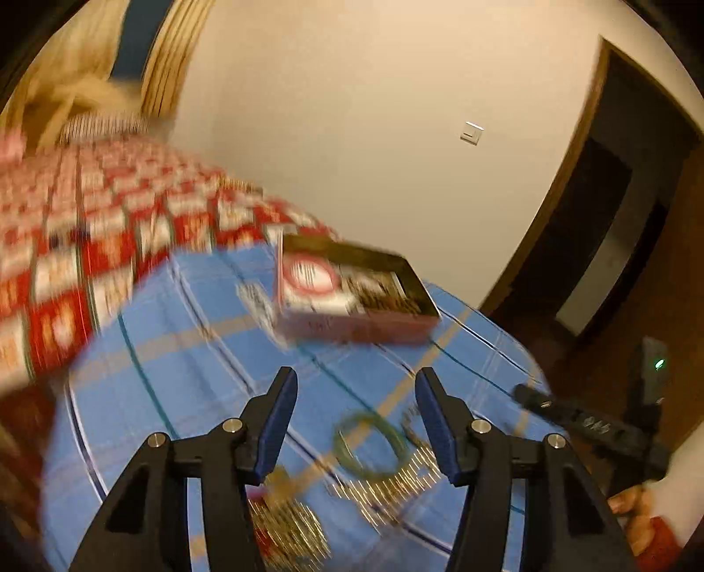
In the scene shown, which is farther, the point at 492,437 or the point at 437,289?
the point at 437,289

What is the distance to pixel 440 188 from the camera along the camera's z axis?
3.862ft

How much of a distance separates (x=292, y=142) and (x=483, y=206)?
1.192m

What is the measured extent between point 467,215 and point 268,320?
1.168 m

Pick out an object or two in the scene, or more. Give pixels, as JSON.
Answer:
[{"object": "green ring bangle", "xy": [369, 442]}]

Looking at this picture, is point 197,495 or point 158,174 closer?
point 197,495

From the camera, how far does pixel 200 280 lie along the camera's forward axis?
265 millimetres

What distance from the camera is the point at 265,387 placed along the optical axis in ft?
0.714

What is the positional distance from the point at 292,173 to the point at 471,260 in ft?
3.878

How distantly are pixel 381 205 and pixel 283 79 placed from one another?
1153 mm

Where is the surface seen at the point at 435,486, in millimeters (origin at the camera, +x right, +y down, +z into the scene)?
(71, 161, 190)

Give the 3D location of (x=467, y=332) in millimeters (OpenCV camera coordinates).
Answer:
(176, 46, 398)

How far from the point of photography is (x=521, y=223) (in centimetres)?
104.7

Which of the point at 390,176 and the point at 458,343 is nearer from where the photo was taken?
the point at 458,343

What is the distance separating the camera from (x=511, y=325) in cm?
209.4

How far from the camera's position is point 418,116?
1.075 metres

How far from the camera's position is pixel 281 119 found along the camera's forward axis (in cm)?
142.1

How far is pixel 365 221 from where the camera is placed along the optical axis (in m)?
1.436
